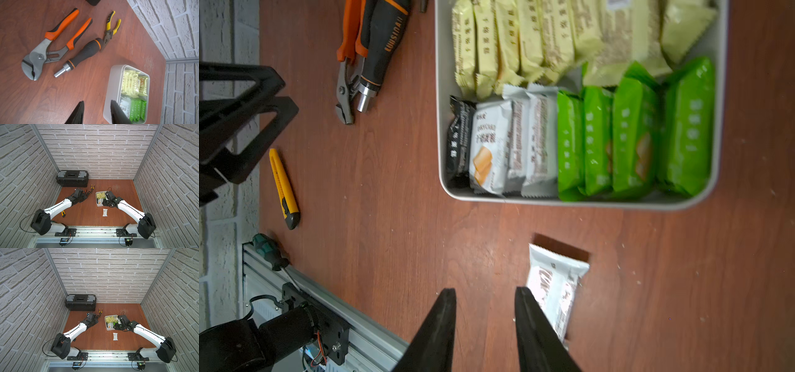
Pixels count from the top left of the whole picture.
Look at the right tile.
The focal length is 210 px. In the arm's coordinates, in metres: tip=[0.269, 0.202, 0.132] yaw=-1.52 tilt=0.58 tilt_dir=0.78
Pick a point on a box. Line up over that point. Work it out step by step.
Box: pixel (439, 96)
Spot straight below the gripper: (540, 233)
Offset right in the image ≈ -0.084 m
Offset up in the image ≈ 0.121 m
Image right, in the arm's axes = (cos(yaw), sin(yaw)) = (cos(-1.52), sin(-1.52)) = (0.051, -0.999)
Image up, in the arm's axes = (-sin(yaw), cos(yaw)) = (0.999, 0.051)
Move = offset right × image right + offset up × image up = -0.084 × (0.051, -0.999) + 0.121 × (0.999, 0.051) = (0.117, 0.090) m
New position = tip + move = (0.269, 0.202) + (0.117, 0.090) = (0.386, 0.292) m
Length of the move = √(0.117² + 0.090²) = 0.148 m
Lined up before moving (within 0.02 m)? 0.148 ≥ 0.02, so no
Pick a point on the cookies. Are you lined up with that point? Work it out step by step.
Cookies: pixel (569, 134)
Spot straight below the gripper: (540, 233)
Offset right in the image ≈ 0.028 m
Offset up in the image ≈ 0.083 m
Image right, in the arm's axes = (cos(yaw), sin(yaw)) = (cos(-1.52), sin(-1.52)) = (0.051, -0.999)
Image up, in the arm's axes = (-sin(yaw), cos(yaw)) = (0.999, 0.051)
Move = offset right × image right + offset up × image up = 0.028 × (0.051, -0.999) + 0.083 × (0.999, 0.051) = (0.084, -0.024) m
New position = tip + move = (0.269, 0.202) + (0.084, -0.024) = (0.353, 0.178) m
Length of the move = √(0.084² + (-0.024)²) = 0.087 m
Lined up (within 0.02 m)? 0.087 ≥ 0.02, so no
